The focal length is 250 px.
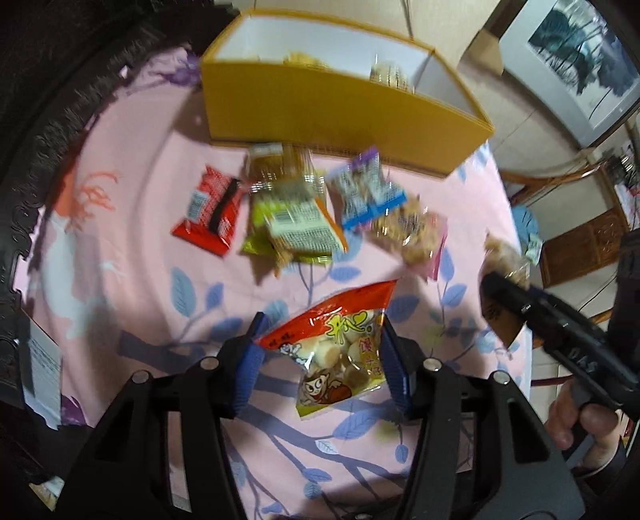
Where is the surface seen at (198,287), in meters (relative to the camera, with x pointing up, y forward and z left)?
(-0.030, 0.207, 0.112)

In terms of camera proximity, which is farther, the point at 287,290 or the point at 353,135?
the point at 353,135

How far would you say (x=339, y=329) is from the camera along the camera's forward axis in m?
0.105

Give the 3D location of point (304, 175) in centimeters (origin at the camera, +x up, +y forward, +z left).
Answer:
(7.7, 23.2, 1.5)

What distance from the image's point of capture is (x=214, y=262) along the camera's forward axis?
21.7 cm

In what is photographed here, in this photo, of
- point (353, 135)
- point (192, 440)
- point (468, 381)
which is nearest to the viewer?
point (192, 440)

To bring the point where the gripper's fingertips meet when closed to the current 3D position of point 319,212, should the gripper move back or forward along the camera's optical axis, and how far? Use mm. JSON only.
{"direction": "forward", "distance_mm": 91}

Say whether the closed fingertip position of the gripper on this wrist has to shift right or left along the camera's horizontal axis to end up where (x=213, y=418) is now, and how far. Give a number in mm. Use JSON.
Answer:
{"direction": "left", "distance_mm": 29}

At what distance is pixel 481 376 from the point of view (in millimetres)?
235

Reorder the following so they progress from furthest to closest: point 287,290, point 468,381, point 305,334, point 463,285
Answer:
point 463,285
point 287,290
point 305,334
point 468,381

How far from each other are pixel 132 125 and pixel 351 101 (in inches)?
12.27

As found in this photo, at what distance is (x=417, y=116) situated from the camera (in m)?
0.213

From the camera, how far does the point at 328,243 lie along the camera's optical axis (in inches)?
8.07

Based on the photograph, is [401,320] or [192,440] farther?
[401,320]

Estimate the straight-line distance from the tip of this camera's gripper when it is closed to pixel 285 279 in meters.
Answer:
0.102

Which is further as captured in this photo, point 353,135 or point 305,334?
point 353,135

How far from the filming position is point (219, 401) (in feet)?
0.200

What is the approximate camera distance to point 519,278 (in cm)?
12.5

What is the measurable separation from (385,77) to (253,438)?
424mm

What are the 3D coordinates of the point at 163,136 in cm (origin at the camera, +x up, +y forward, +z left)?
(15.5, 24.9, 20.6)

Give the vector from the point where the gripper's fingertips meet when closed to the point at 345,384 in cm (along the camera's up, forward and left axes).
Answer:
(-2.4, -3.0, -1.2)

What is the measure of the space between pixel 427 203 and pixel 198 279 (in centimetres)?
28.6

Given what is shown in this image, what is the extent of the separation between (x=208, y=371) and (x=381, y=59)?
0.484m

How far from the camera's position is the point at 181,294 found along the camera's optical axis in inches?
7.89

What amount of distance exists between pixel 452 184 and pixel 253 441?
1.349ft

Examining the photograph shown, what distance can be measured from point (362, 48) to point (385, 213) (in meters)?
0.316

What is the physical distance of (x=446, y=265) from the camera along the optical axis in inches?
10.80
